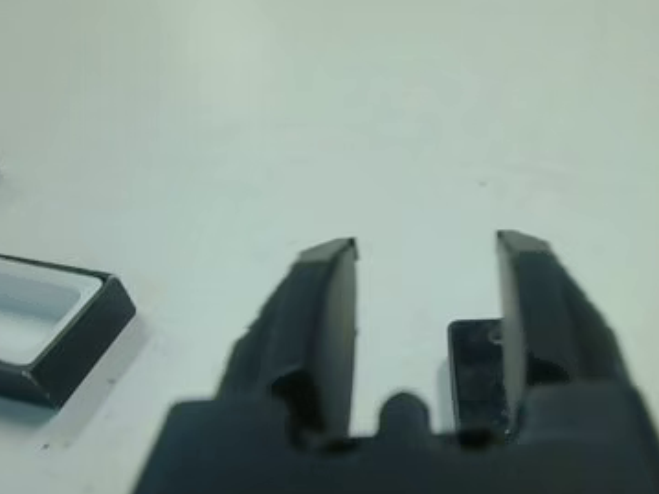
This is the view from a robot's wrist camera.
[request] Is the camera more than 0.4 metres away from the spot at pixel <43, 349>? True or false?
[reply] False
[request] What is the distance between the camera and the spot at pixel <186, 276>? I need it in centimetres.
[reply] 25.2 centimetres from the camera.
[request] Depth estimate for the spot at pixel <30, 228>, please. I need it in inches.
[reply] 11.5 inches or so.
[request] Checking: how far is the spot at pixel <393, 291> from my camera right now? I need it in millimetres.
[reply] The camera is 230 millimetres from the spot at pixel <393, 291>.
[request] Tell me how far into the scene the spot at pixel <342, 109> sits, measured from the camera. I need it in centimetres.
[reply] Somewhere near 35.1 centimetres.
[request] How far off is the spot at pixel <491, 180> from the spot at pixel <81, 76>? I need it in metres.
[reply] I'd say 0.305 metres.
